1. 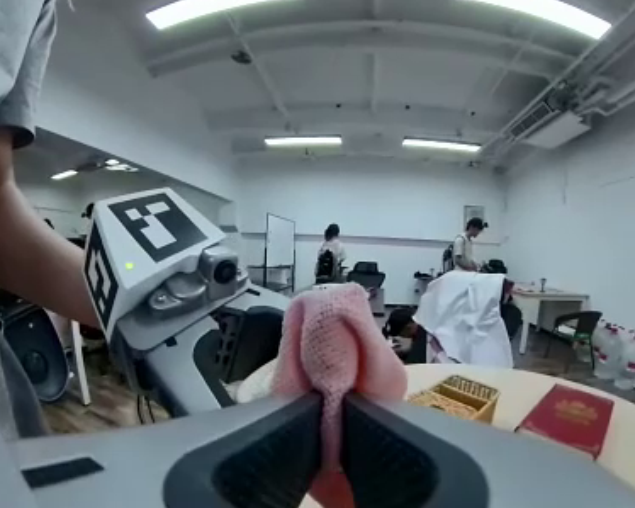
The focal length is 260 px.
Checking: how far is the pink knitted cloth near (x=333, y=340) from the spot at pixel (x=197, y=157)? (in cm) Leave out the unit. 480
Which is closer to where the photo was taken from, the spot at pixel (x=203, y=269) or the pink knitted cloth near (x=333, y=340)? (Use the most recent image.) pink knitted cloth near (x=333, y=340)
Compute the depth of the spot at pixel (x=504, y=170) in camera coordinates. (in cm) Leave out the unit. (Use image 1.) 437
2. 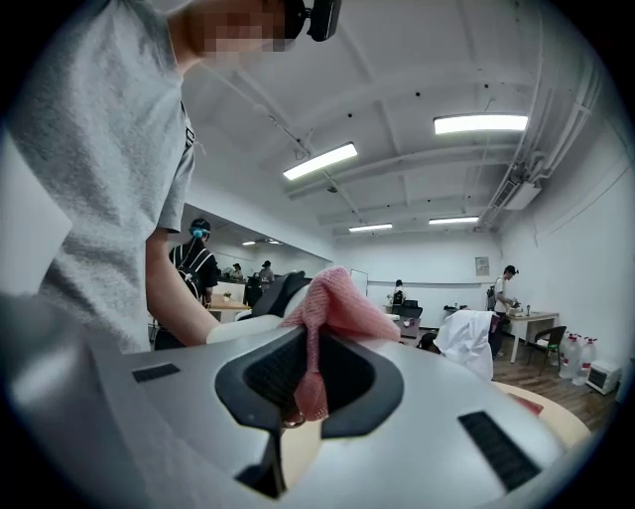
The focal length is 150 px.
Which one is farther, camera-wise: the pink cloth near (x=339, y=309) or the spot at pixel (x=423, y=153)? spot at pixel (x=423, y=153)
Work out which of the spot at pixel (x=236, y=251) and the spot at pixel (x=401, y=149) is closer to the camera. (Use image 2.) spot at pixel (x=401, y=149)
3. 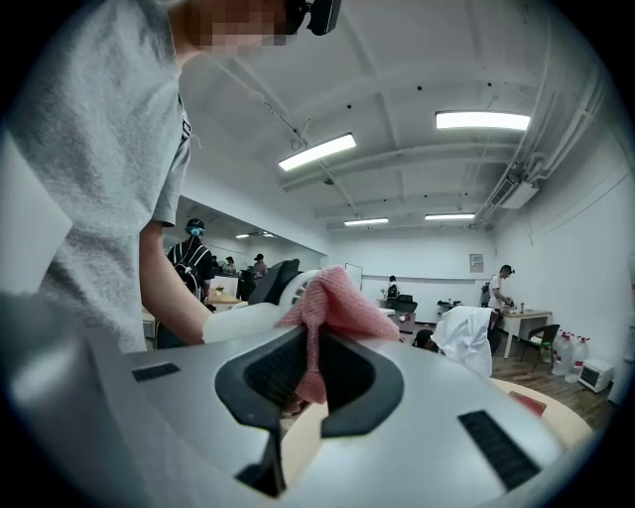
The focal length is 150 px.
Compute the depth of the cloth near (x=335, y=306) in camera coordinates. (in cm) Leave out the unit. 10
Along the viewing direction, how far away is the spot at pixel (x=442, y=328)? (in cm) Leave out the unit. 92
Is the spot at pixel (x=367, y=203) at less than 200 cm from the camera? nope
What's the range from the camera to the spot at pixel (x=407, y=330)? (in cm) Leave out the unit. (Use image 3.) 143
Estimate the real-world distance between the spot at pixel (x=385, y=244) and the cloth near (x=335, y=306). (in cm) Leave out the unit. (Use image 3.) 524
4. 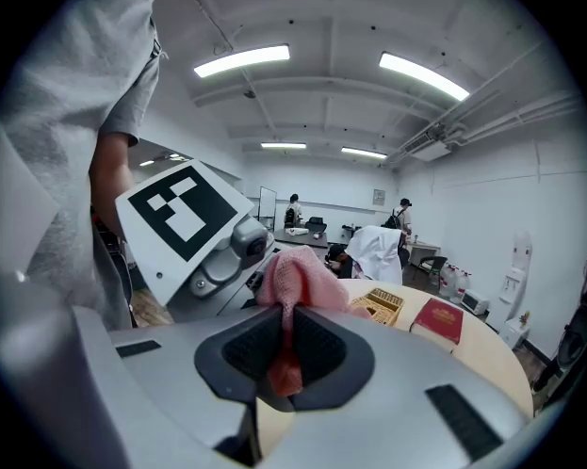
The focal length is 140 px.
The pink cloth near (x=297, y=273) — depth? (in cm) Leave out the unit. 11
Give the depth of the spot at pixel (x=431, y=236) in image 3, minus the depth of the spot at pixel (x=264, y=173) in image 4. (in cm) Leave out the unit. -86
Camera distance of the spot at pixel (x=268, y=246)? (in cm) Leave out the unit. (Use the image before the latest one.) 528
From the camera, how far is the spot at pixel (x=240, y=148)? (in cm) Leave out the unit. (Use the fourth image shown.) 435
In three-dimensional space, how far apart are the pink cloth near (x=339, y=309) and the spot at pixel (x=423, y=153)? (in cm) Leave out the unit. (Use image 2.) 328
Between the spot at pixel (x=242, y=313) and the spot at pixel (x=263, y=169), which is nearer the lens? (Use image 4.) spot at pixel (x=242, y=313)
